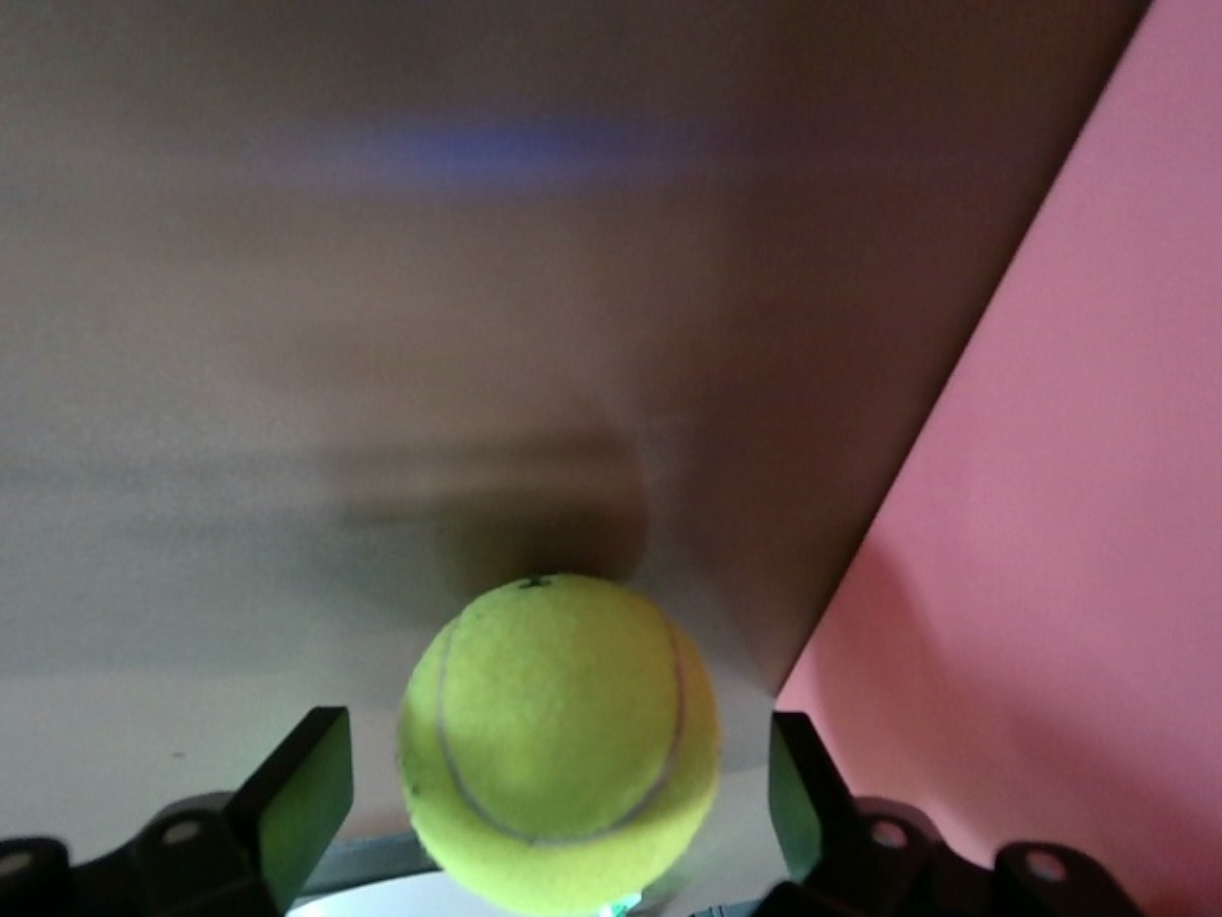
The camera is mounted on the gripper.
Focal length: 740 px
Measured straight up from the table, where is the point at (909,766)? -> Its height is 1.8 in.
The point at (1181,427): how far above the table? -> Its height is 1.5 in.
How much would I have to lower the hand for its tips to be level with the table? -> The drop is 0.9 in.
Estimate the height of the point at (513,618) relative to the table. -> Its height is 0.7 in.
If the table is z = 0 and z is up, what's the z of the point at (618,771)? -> It's 1.8 in up.
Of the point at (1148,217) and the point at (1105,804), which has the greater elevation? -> The point at (1105,804) is higher.
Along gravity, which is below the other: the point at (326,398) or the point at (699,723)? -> The point at (326,398) is lower.
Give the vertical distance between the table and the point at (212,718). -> It's 0.0 in up.
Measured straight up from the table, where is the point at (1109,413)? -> It's 1.2 in up.
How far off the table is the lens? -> It's 3.5 in up.
